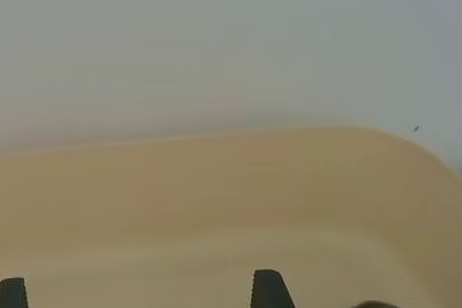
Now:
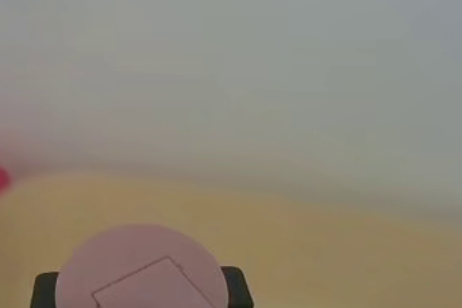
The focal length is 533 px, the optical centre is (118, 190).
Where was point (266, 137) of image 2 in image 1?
[41, 96]
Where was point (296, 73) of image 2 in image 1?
[44, 28]
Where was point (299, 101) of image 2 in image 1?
[56, 55]
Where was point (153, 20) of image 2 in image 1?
out of view
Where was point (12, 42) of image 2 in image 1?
out of view
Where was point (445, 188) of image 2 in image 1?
[208, 104]
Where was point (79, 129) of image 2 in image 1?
out of view
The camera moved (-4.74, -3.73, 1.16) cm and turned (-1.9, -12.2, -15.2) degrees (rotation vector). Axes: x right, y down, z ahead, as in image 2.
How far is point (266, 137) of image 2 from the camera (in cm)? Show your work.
Match in image 1: (41, 96)
Lens distortion: small
Corrected for the turn = (41, 96) rotated by (1.9, 12.2, 15.2) degrees = (183, 76)
Disparity in x = 183 - 266 = -83 px
Pixels from centre = 183 - 118 = 65 px
Depth = (focal length * move right - pixels from centre * move ahead) / disparity = (533 * (-4.74) - 65 * 1.16) / (-83) = (-2526.42 - 75.4) / (-83) = -2601.82 / (-83) = 31.3 cm
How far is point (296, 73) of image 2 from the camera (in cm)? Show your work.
Match in image 1: (44, 28)
Lens distortion: small
Corrected for the turn = (44, 28) rotated by (1.9, 12.2, 15.2) degrees = (205, 9)
Disparity in x = 205 - 296 = -91 px
Pixels from centre = 205 - 118 = 87 px
Depth = (focal length * move right - pixels from centre * move ahead) / disparity = (533 * (-4.74) - 87 * 1.16) / (-91) = (-2526.42 - 100.92) / (-91) = -2627.34 / (-91) = 28.9 cm
